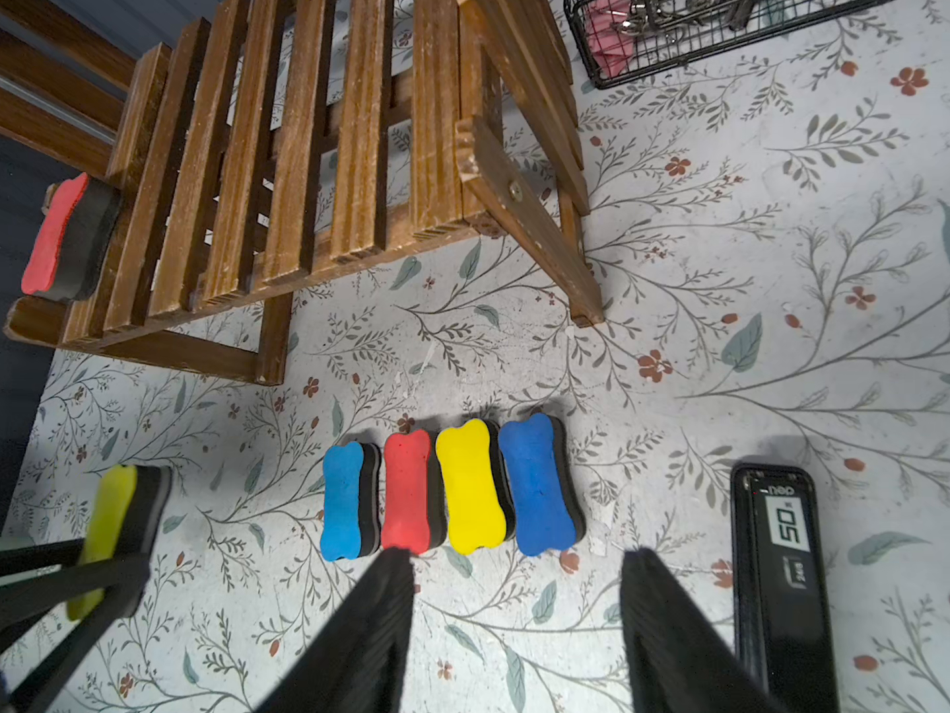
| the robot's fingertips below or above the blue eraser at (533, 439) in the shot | below |
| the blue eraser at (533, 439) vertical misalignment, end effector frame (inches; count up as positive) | -4 |
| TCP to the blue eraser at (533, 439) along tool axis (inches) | 6 |
